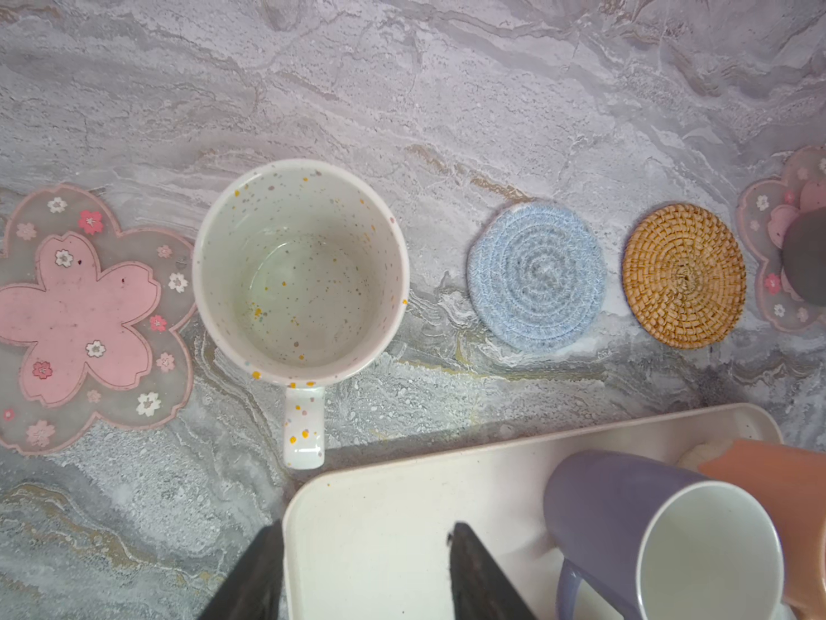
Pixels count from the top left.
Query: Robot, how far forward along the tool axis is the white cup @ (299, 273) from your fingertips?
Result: 171 mm
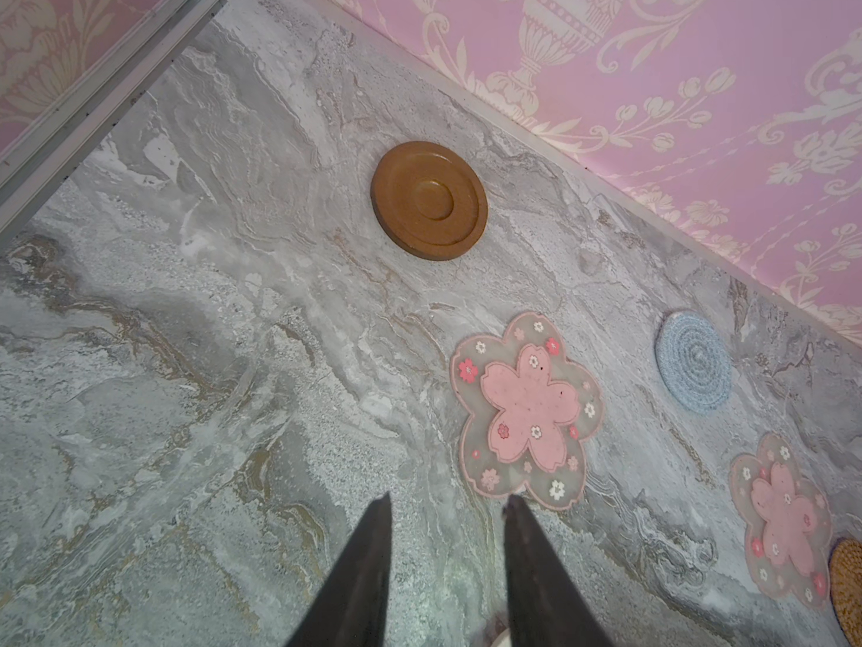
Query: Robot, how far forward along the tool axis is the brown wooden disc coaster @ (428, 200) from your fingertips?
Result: 299 mm
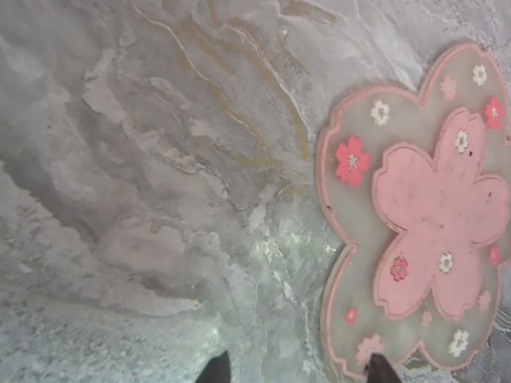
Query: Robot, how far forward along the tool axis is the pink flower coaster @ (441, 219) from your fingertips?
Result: 83 mm
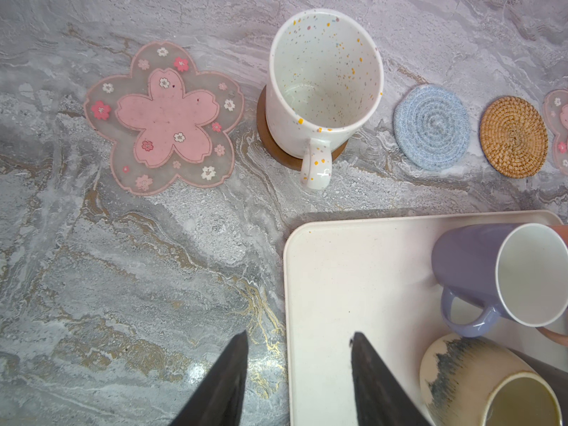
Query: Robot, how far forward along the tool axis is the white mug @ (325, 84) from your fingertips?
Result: 226 mm
